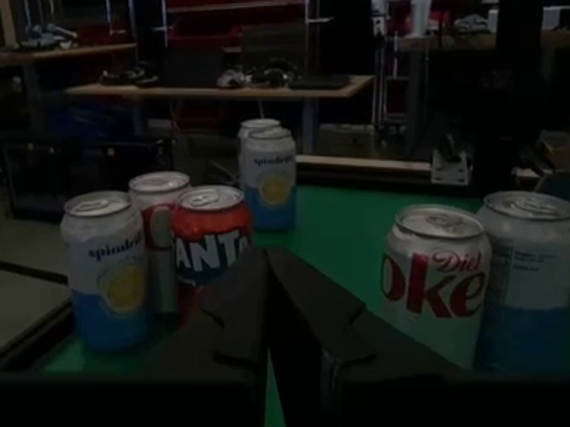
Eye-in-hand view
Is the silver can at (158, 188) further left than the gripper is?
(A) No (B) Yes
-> (B)
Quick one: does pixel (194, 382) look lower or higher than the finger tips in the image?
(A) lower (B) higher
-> (A)
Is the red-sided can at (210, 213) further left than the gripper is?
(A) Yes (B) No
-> (A)
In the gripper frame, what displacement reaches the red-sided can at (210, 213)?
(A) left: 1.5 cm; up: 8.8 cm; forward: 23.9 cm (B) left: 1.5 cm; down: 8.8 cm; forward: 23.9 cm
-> (B)
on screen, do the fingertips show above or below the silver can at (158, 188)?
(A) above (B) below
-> (B)
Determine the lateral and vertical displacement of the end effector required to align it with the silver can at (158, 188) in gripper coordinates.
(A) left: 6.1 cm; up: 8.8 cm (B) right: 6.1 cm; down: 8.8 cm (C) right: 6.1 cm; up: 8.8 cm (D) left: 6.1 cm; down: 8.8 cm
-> (D)
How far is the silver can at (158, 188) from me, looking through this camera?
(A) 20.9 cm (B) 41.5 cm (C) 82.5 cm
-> (B)
